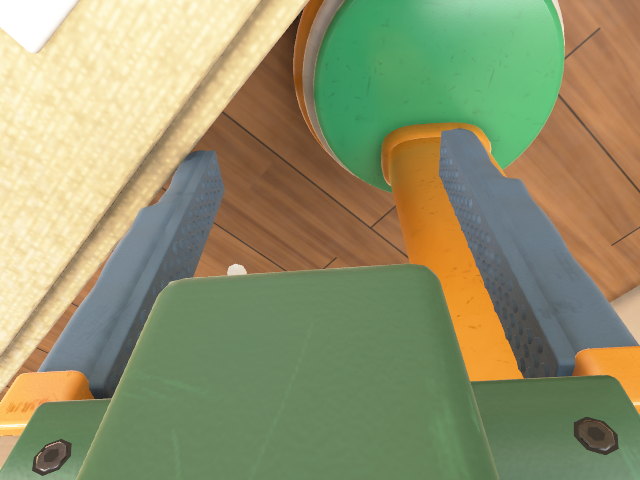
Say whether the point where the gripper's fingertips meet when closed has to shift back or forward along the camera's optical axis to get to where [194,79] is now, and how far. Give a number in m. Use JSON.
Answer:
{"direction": "back", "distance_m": 0.031}

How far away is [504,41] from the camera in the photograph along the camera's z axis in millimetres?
622

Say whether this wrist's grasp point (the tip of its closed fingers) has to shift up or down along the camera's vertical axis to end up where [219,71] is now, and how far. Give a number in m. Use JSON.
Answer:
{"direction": "up", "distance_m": 0.022}

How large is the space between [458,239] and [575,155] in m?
0.622

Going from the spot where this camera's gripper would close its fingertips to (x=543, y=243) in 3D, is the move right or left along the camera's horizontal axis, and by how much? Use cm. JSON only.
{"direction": "right", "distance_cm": 4.6}

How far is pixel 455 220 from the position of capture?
0.489m

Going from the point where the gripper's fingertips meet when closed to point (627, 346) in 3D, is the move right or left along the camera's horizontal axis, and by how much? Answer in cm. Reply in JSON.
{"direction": "right", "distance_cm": 4.8}

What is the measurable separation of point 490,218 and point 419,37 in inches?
22.76

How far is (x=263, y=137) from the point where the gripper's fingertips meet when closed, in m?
0.777

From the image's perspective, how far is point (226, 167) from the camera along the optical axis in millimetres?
953

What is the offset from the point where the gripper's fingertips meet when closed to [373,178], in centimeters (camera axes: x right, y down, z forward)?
(8.2, -7.0, 57.5)

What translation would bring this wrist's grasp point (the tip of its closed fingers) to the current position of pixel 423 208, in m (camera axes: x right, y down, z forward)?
(0.113, -0.007, 0.356)

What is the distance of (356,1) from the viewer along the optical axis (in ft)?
1.956

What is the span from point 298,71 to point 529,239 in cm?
69.1

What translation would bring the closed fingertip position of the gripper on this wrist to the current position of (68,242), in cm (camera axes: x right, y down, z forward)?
(-9.4, 2.9, 0.3)

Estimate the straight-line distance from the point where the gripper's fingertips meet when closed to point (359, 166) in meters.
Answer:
0.572

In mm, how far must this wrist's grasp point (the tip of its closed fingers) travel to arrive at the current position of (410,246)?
359

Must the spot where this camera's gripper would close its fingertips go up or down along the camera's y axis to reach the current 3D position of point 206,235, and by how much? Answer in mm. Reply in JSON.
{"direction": "down", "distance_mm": 26}

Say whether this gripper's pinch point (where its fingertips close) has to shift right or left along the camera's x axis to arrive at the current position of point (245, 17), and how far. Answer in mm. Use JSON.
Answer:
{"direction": "left", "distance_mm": 23}

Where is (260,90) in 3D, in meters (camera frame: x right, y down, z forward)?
(-0.110, -0.275, 0.862)
